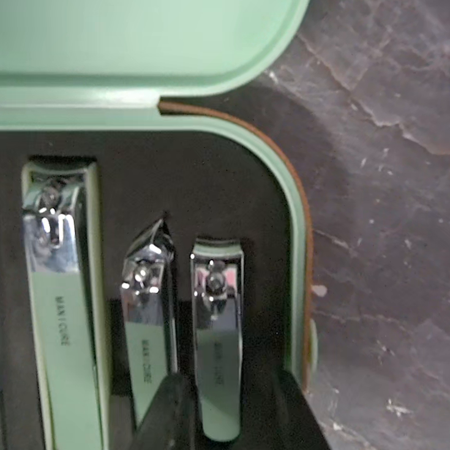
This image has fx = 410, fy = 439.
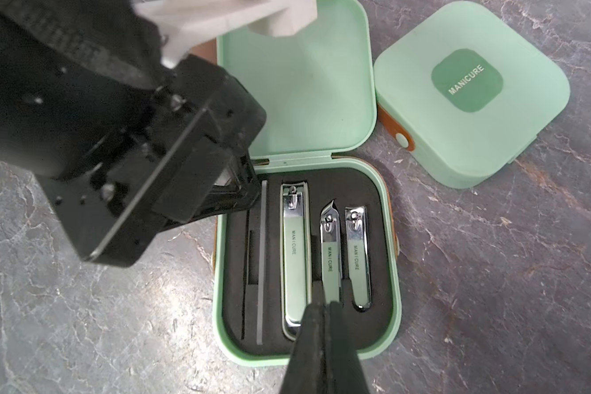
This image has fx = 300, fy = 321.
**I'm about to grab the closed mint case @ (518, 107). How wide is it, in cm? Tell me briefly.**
The closed mint case @ (518, 107) has a width of 10.8cm.

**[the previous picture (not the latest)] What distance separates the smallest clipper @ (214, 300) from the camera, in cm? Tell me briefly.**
The smallest clipper @ (214, 300) sits 10.2cm from the camera.

